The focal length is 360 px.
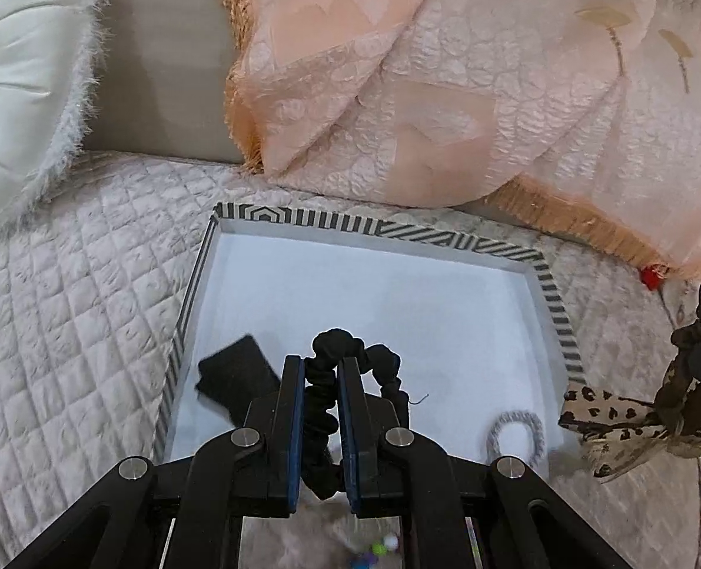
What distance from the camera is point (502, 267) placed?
0.36 m

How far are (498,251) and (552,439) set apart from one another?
0.19m

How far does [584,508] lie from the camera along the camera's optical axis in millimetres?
227

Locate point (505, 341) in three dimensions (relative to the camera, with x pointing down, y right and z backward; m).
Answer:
(0.052, 0.144, -0.311)

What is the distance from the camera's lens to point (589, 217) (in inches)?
15.06

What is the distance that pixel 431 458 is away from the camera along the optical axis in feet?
0.23

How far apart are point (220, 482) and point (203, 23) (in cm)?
40.8

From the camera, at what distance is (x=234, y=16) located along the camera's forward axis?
0.903 ft

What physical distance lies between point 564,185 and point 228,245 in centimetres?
35.9

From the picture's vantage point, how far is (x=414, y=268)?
33.7 cm

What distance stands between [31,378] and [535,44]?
0.54 metres

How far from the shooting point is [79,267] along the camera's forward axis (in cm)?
26.7

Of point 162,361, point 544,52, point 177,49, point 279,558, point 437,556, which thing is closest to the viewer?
point 437,556

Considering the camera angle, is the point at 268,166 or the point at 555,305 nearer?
the point at 555,305

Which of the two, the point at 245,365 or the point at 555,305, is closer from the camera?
the point at 245,365

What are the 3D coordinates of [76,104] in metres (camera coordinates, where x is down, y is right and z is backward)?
(-0.174, -0.257, -0.241)

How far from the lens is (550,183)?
34.6 cm

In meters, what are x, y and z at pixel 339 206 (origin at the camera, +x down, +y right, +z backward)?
(-0.083, -0.011, -0.380)

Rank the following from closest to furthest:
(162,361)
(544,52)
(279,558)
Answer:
(279,558), (162,361), (544,52)

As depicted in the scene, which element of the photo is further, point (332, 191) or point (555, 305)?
point (332, 191)

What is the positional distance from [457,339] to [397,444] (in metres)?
0.24

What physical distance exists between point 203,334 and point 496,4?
16.14 inches

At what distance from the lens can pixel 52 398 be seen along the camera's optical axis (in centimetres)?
19.6
